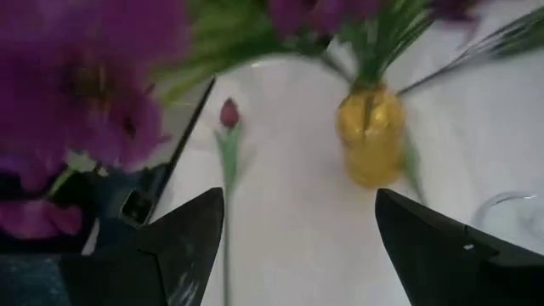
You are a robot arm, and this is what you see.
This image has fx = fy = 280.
<question>Where does the yellow vase sit, left or right, with respect to the gripper?</question>
<answer>Right.</answer>
<question>how far away is the yellow vase from the camera in this shot</question>
<answer>Roughly 25.6 cm.</answer>
